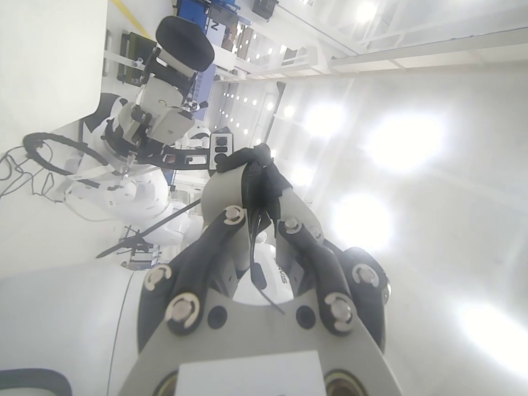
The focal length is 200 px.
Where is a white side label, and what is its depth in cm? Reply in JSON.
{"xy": [287, 384], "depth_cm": 5.1}
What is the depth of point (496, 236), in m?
1.618
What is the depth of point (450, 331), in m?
1.745
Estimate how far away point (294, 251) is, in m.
0.090
